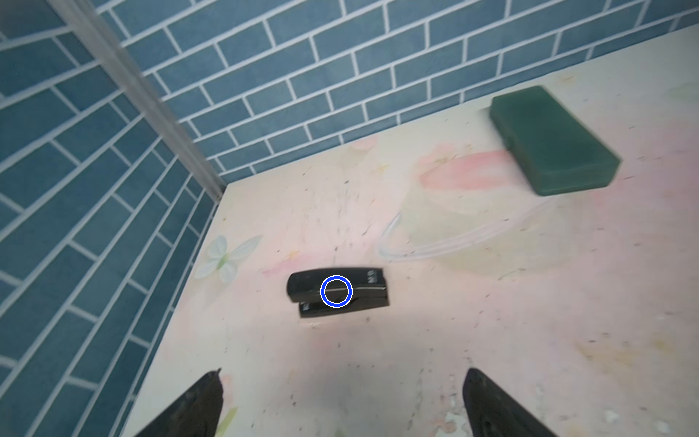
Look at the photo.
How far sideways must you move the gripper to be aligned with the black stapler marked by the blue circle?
Left 0.3 cm

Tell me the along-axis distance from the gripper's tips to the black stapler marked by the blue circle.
About 12.8 cm

